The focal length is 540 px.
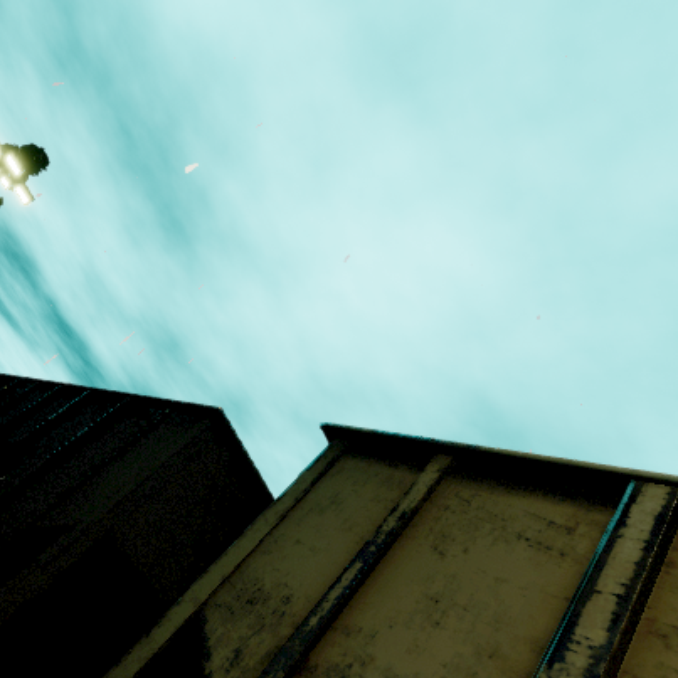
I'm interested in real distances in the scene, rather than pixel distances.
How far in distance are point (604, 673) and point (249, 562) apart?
1.41 m

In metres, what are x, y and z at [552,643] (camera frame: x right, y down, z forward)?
(0.55, 0.82, 1.52)

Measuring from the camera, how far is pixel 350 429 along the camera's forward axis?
112 inches

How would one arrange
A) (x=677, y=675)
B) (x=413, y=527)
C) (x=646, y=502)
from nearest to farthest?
(x=677, y=675), (x=646, y=502), (x=413, y=527)

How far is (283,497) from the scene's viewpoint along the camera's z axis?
8.75ft

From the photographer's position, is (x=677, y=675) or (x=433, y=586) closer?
(x=677, y=675)

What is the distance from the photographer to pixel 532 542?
193 centimetres

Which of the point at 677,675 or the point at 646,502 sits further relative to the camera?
the point at 646,502

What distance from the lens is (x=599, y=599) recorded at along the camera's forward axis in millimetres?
1590

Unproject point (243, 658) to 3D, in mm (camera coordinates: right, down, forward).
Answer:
(-362, 1175, 1909)

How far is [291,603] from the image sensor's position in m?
2.06

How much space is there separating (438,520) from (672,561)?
0.74 meters

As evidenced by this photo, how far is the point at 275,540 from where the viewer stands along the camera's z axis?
95.3 inches

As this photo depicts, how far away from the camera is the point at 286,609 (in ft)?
6.70

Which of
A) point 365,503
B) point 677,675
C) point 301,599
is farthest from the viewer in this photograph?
point 365,503

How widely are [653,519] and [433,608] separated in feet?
2.37

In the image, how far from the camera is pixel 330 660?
5.86 ft

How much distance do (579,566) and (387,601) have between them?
2.05 feet

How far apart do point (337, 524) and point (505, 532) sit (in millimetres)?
708

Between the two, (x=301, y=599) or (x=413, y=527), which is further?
(x=413, y=527)

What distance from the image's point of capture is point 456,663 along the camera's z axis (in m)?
1.64

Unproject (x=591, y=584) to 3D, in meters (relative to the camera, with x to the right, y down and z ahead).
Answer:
(0.70, 0.71, 1.64)

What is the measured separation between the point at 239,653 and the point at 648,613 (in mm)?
1319
